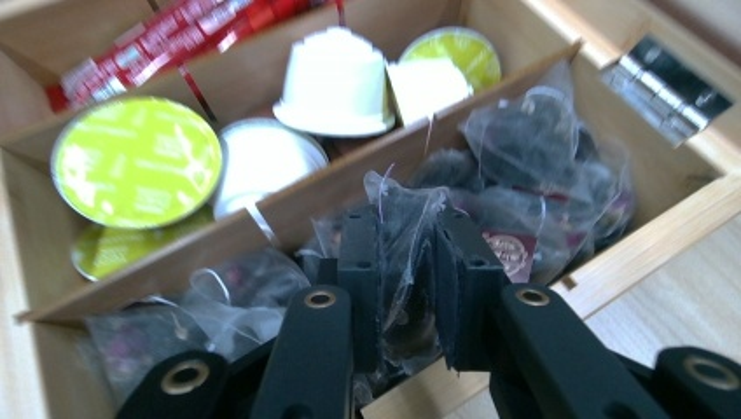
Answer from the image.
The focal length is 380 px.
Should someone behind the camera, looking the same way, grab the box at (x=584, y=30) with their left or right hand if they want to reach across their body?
left
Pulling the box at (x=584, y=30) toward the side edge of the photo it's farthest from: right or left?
left
